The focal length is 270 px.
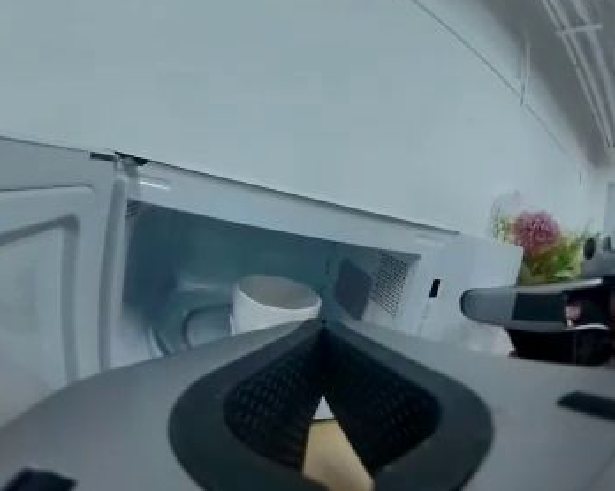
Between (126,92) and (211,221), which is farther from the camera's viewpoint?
(126,92)

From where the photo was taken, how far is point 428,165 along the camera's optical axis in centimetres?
129.2

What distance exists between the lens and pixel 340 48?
92.1 cm

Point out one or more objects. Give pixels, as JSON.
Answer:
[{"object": "cup", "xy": [274, 302]}]

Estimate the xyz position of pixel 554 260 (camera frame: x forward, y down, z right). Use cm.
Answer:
(28.9, 3.7, 33.4)

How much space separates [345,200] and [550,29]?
286.1 centimetres

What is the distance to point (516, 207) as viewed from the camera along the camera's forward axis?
153.9 cm

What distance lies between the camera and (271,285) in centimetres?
34.6

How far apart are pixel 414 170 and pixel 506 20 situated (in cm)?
177.7

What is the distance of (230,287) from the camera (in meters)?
0.50

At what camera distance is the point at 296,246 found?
0.52 m

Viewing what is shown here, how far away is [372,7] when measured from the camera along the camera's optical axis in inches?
36.09

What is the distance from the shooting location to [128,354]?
25.2 centimetres

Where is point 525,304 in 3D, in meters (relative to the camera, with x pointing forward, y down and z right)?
(0.152, 0.047, 0.145)

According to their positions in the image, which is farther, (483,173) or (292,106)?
(483,173)

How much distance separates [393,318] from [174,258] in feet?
1.22

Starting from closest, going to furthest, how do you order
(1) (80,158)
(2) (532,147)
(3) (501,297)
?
(1) (80,158) → (3) (501,297) → (2) (532,147)

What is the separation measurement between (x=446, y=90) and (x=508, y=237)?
1327 mm
